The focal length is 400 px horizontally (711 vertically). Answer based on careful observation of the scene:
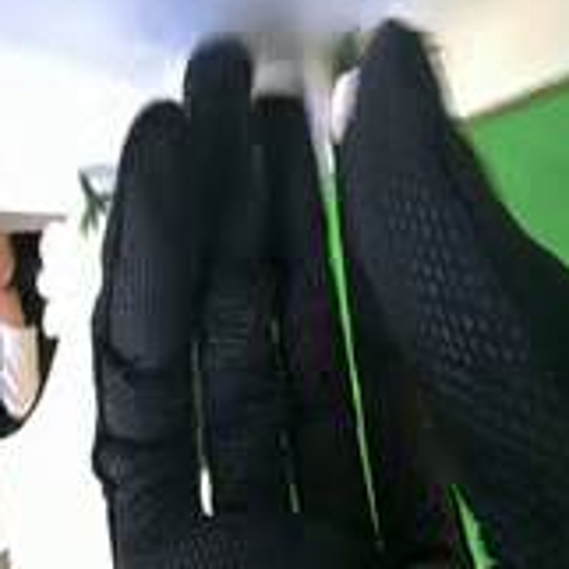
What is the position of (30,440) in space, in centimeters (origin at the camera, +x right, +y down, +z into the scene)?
(-190.8, 66.1, 307.1)

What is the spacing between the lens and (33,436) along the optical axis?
10.037ft

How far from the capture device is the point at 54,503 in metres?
3.025

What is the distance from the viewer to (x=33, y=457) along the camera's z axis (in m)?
3.071

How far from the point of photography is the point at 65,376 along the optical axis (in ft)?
9.564

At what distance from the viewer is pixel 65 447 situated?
2.955 meters

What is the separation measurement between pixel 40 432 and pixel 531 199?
10.727 feet

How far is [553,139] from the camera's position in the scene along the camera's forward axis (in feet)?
3.185

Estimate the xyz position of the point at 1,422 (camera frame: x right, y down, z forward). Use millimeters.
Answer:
(-1297, 359, 1887)

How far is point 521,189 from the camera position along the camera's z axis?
1.008m

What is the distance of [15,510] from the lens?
3.166 m

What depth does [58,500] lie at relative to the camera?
300.8 cm

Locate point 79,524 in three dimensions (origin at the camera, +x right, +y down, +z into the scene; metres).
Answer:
(-1.493, 0.990, 2.953)
